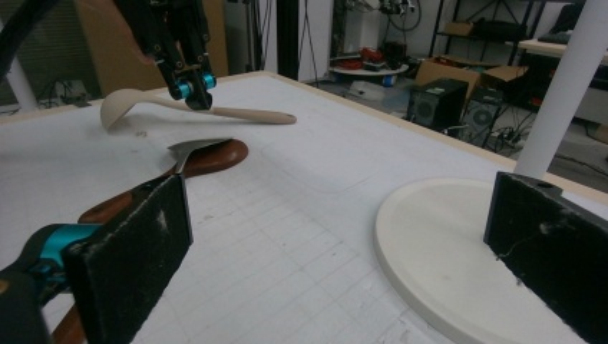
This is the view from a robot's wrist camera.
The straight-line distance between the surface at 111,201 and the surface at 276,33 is 1.418 m.
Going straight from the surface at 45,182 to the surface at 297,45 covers 1.321 m.
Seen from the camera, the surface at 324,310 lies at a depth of 0.221 m.
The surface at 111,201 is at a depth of 0.301 m.
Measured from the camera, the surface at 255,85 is 0.684 m away.
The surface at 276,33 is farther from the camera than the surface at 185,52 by 1.236 m.
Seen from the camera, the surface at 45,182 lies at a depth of 0.351 m.
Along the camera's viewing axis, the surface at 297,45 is 1.490 m out.
